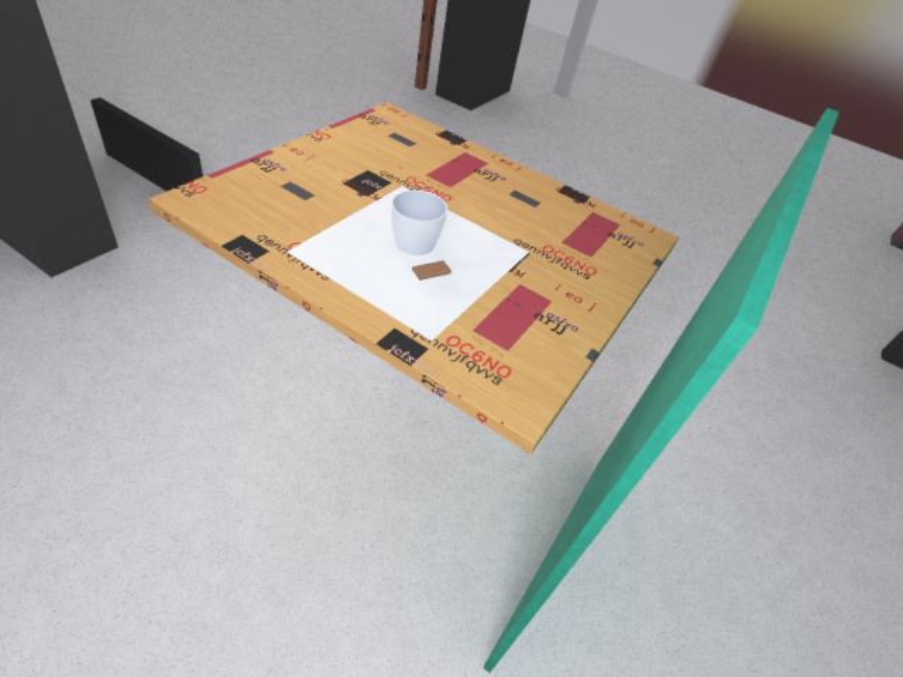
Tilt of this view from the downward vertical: 45 deg
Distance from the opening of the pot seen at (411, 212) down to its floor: 7.6 cm
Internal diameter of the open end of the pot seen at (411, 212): 9.6 cm
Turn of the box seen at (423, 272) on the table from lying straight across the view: 28 deg
